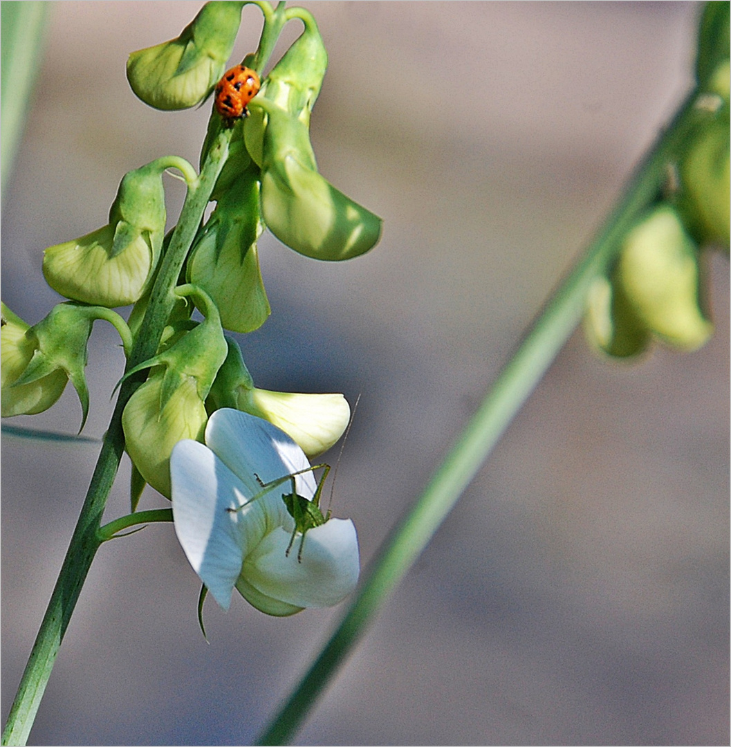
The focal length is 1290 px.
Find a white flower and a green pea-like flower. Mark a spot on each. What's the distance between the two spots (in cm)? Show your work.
White flower: at (256, 523), depth ≈ 16.2 cm
Green pea-like flower: at (174, 394), depth ≈ 15.4 cm
Gap across the image ≈ 1.9 cm
Depth gap = 16.2 − 15.4 = 0.8 cm
Total distance = √(gap across the image² + depth gap²) = √(1.9² + 0.8²) = 2.1 cm
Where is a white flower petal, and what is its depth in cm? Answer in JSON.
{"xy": [207, 517], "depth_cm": 15.2}
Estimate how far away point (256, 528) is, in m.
0.16
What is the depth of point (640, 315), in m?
0.13
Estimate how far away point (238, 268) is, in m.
0.16
